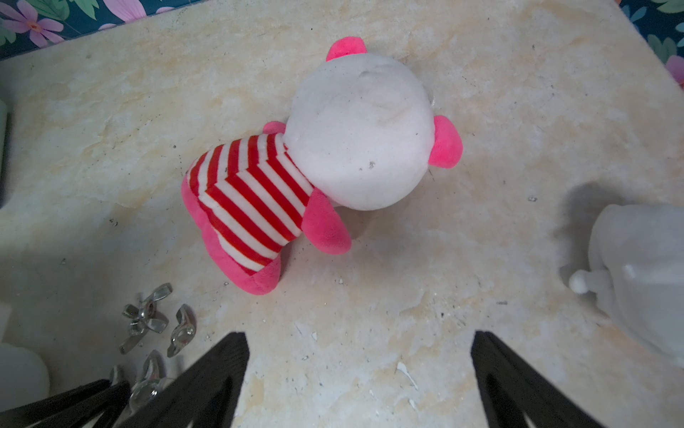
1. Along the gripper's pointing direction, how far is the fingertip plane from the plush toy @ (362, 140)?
about 8.5 cm
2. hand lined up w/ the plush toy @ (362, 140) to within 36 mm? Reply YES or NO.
NO
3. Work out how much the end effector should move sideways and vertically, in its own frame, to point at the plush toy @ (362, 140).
right: 0.6 cm, up: 5.8 cm
